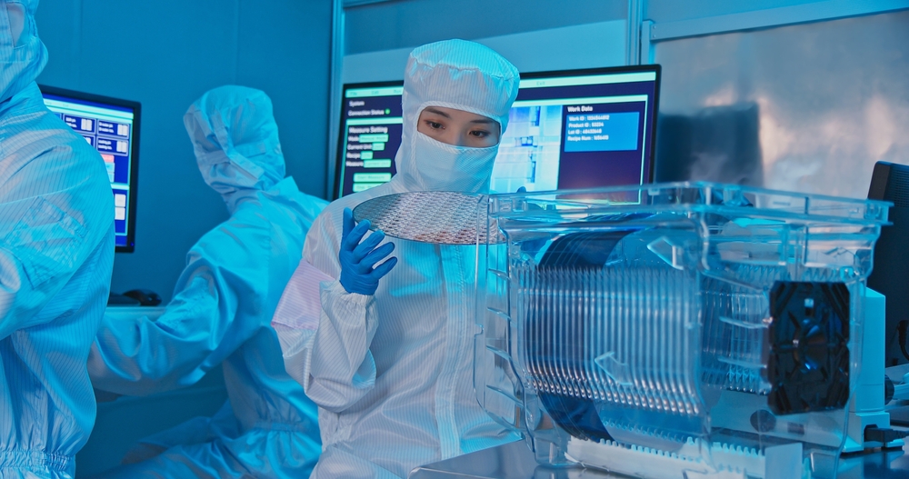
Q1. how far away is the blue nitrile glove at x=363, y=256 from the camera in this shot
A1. 189 cm.

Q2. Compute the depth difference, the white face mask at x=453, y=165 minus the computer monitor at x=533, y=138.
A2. -100 cm.

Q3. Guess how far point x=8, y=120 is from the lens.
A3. 215 cm.

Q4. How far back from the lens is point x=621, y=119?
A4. 304 cm.

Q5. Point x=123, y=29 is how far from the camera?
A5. 347 cm.

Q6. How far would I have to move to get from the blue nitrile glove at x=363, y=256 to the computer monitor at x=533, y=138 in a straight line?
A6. 133 cm.

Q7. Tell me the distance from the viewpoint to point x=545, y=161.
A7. 312 cm.

